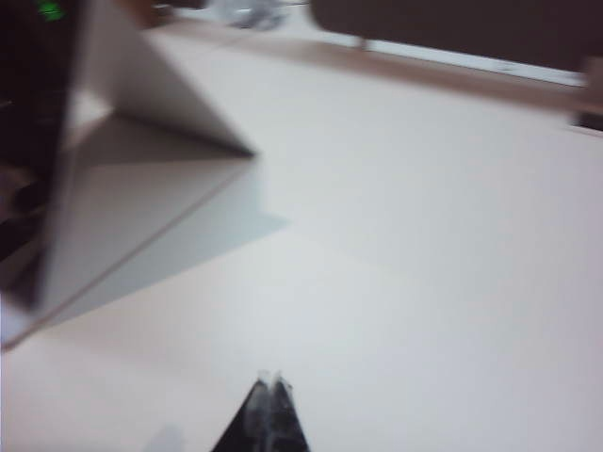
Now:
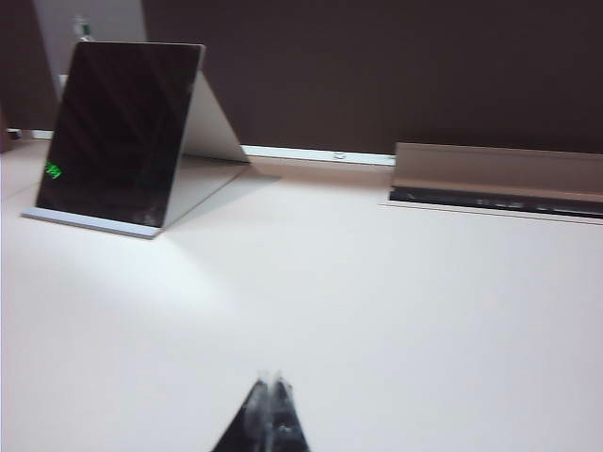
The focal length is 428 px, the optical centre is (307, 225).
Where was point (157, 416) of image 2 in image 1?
[296, 303]
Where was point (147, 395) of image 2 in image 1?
[285, 280]
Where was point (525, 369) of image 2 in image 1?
out of view
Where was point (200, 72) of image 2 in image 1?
out of view
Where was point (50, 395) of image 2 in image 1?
[193, 262]
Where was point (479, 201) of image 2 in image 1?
out of view
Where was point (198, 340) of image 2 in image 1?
[334, 237]
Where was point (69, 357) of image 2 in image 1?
[210, 230]
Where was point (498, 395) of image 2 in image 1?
out of view
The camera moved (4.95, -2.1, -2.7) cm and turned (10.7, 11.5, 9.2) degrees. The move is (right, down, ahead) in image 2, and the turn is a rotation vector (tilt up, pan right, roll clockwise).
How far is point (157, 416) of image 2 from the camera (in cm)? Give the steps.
Match in image 1: (296, 303)
Lens distortion: small
Without the rotation = (296, 303) rotated by (-10.7, -11.5, -9.2) degrees = (226, 400)
Disparity in x = 226 - 157 = 69 px
Pixels from centre = 226 - 307 = -81 px
Depth = (focal length * move right - pixels from centre * move ahead) / disparity = (428 * 4.95 - (-81) * (-2.7)) / 69 = (2118.6 - 218.7) / 69 = 1899.9 / 69 = 27.5 cm
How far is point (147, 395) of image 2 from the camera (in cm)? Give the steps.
Match in image 1: (285, 280)
Lens distortion: small
Without the rotation = (285, 280) rotated by (-10.7, -11.5, -9.2) degrees = (211, 377)
Disparity in x = 211 - 147 = 64 px
Pixels from centre = 211 - 307 = -96 px
Depth = (focal length * move right - pixels from centre * move ahead) / disparity = (428 * 4.95 - (-96) * (-2.7)) / 64 = (2118.6 - 259.2) / 64 = 1859.4 / 64 = 29.1 cm
